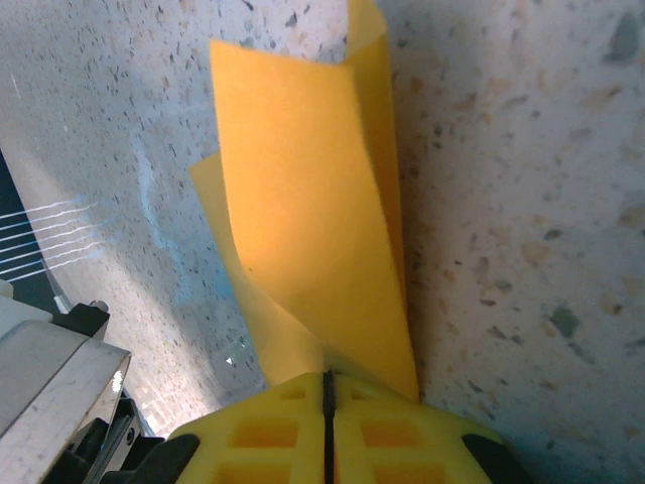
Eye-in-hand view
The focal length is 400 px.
The estimated depth of the spot at pixel 268,403 from the camera is 7.3 centimeters.
Comparing the spot at pixel 624,177 with the spot at pixel 194,116, the object at greater depth is the spot at pixel 194,116.
The actual distance between the spot at pixel 285,179 and the spot at pixel 577,392 is close to 5.3 centimeters.
For the spot at pixel 285,179 versus the spot at pixel 160,130, the deeper object is the spot at pixel 160,130.
The depth of the spot at pixel 577,392 is 5.1 centimeters.
In the real scene, the spot at pixel 194,116 and the spot at pixel 624,177 are separated by 9.4 centimeters, point to point.
In this image, the depth of the spot at pixel 339,390 is roughly 7.8 centimeters.
